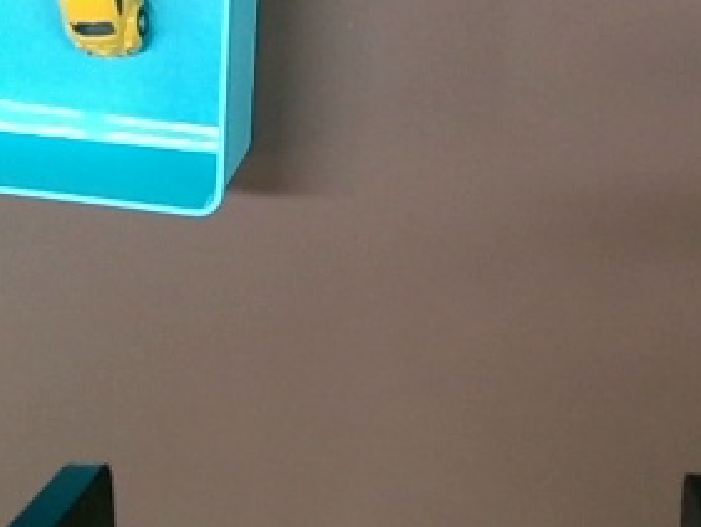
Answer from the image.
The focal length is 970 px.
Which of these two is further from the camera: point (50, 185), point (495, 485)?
point (495, 485)
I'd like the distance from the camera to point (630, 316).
about 63.7 cm
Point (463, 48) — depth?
about 59.1 cm
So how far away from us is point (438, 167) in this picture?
about 62.0 cm
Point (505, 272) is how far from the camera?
about 63.8 cm
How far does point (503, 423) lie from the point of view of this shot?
about 67.7 cm
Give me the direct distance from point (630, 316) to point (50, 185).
about 37.3 cm
